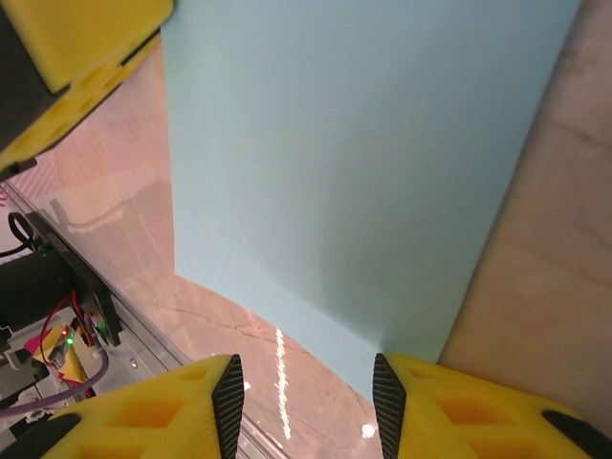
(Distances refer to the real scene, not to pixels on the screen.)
line length the spot at pixel x=75, y=95 to the spot at pixel x=401, y=173 - 0.077 m
camera-to-spot at pixel x=478, y=292 distance - 0.070 m
real distance the spot at pixel x=478, y=292 to the spot at pixel x=511, y=370 - 0.017 m
the spot at pixel x=331, y=261 distance to camera - 0.096 m
the spot at pixel x=511, y=370 depth value - 0.072 m
depth of the spot at pixel x=82, y=151 - 0.207 m
